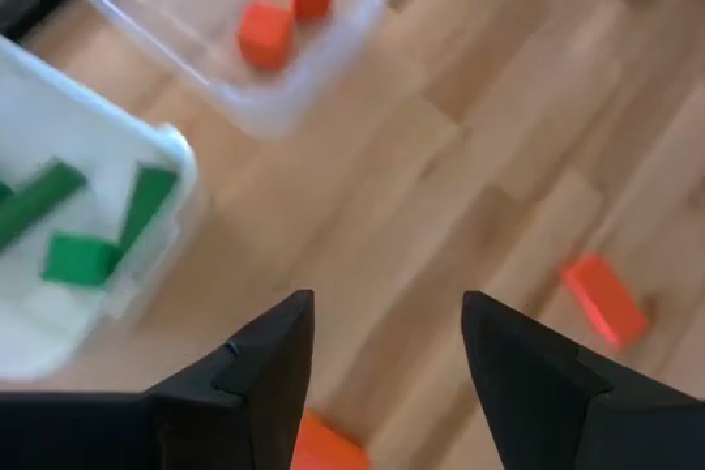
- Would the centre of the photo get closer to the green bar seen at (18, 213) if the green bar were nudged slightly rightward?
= yes
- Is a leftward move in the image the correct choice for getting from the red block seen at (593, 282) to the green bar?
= yes
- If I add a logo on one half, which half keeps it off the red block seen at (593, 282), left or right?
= left
